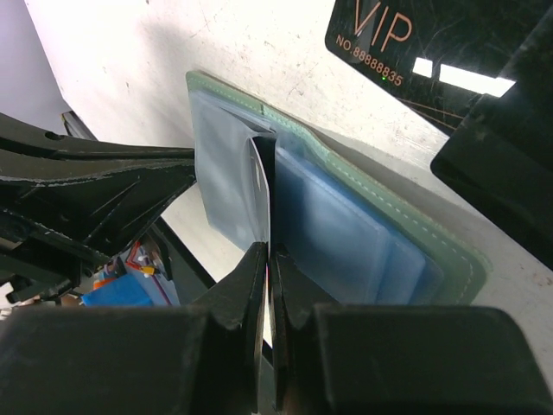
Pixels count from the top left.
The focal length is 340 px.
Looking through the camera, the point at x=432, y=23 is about 0.078 metres away.
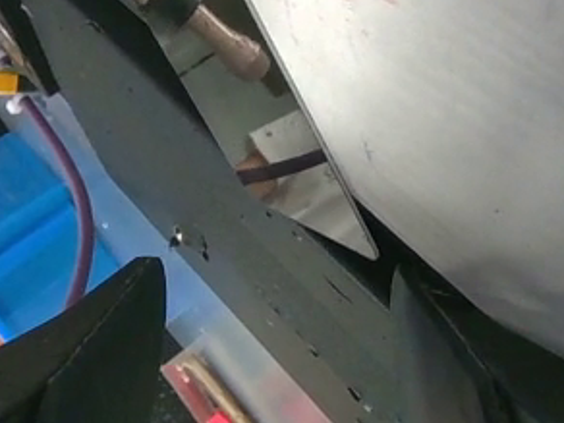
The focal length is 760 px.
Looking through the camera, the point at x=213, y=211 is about 0.222 metres away.
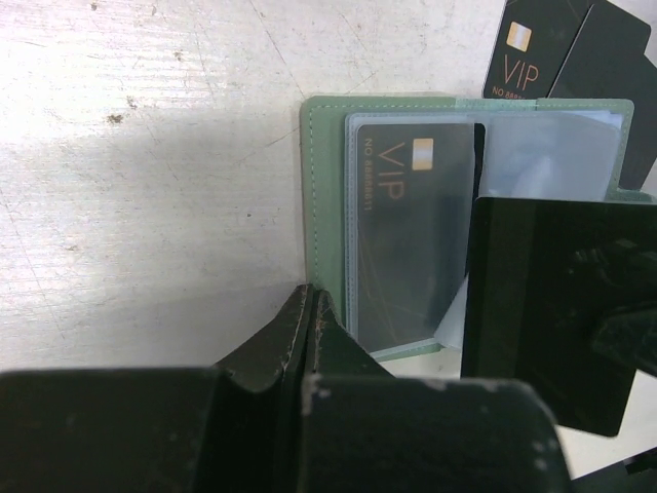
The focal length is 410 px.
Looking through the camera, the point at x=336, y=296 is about 0.152 metres away.
